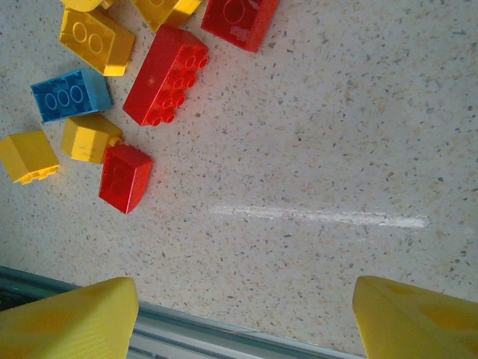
Would the pale scuff remain out ahead of the end effector after it moves 19cm forward? Write 1 for yes and 0 for no.
0
Tell me the sideways distance I'd have to cover to line up with the pale scuff. (in cm) Reply in plain English.
That's 5.4cm to the right.
